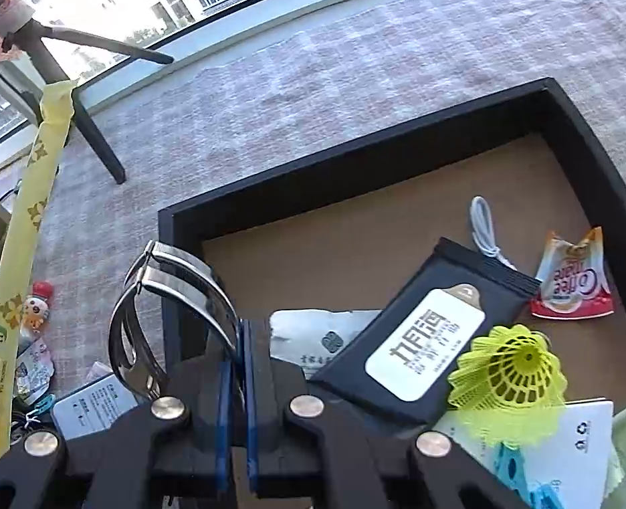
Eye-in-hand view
### Find a black pouch and give the pixel.
431,334

### From the camera, how far is the red sachet?
9.1 inches

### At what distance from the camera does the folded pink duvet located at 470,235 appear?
Not in frame

### Which is at less depth: the spot at 335,257 or the yellow shuttlecock?
The yellow shuttlecock

### Please tell me the depth of the spot at 581,170 as seen from the camera.
9.3 inches

